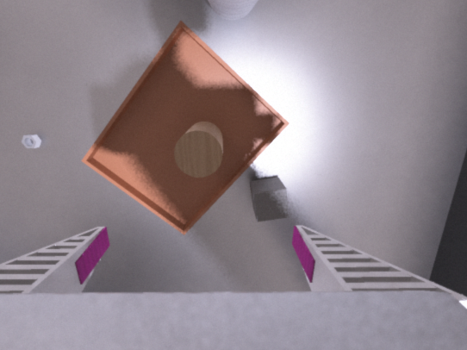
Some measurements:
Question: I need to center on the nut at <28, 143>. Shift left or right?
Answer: Looks like left.

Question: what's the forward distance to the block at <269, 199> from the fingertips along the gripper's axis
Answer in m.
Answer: 0.135 meters from the fingertips.

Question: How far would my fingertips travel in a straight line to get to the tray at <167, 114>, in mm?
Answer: About 187 millimeters straight-line.

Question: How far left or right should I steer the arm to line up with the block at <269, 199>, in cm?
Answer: Close to 6.7 centimeters to the right.

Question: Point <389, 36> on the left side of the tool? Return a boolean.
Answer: false

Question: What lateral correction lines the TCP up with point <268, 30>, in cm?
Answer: Probably 6.3 centimeters to the right.

